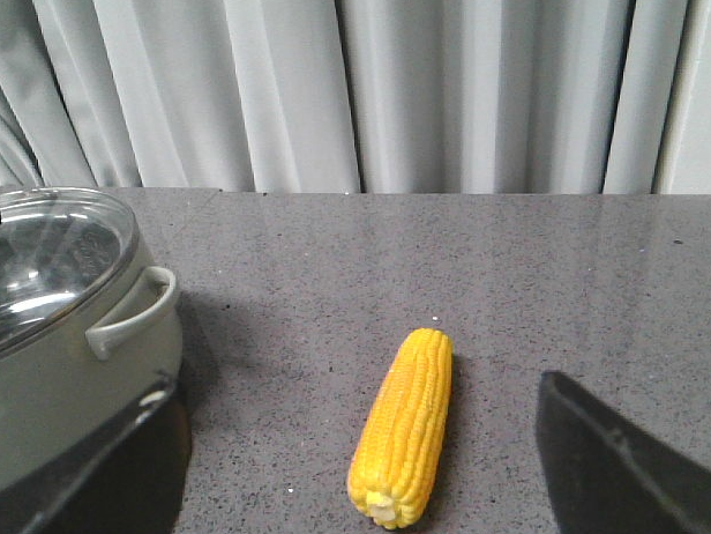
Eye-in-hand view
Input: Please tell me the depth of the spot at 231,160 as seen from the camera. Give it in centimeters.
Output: about 77.6 centimeters
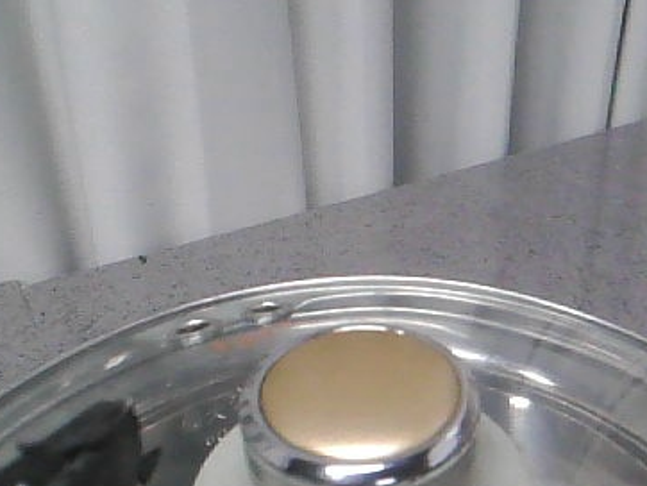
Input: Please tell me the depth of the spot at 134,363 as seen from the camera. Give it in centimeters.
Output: about 27.6 centimeters
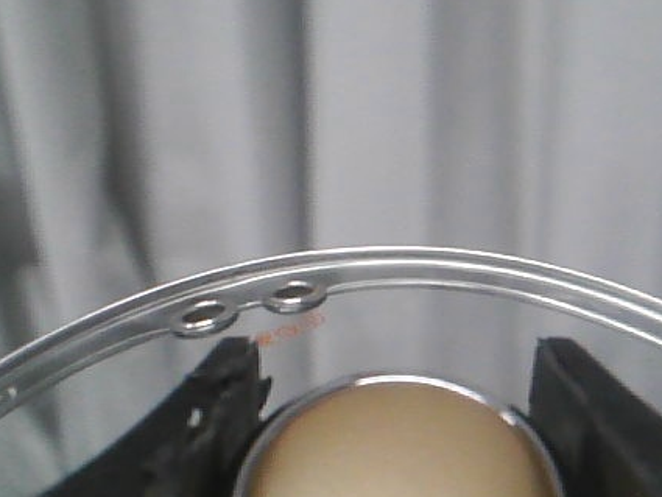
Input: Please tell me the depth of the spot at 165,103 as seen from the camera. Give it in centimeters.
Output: about 50.8 centimeters
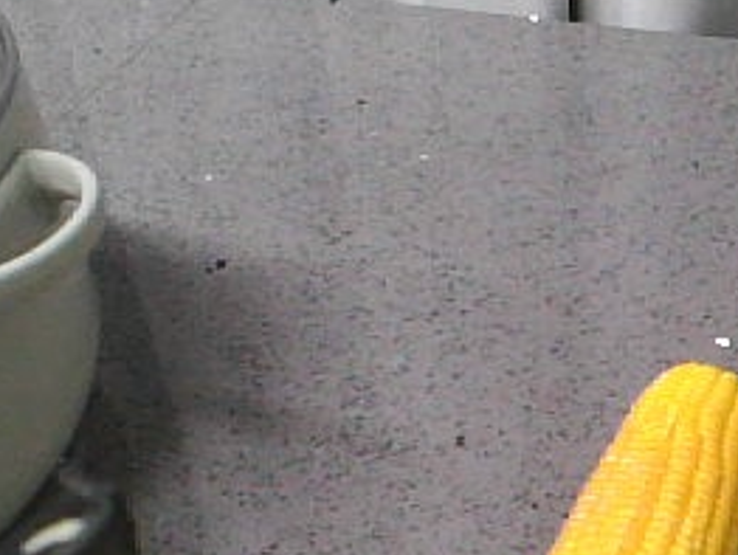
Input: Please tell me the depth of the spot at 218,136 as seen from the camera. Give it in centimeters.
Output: about 65.7 centimeters
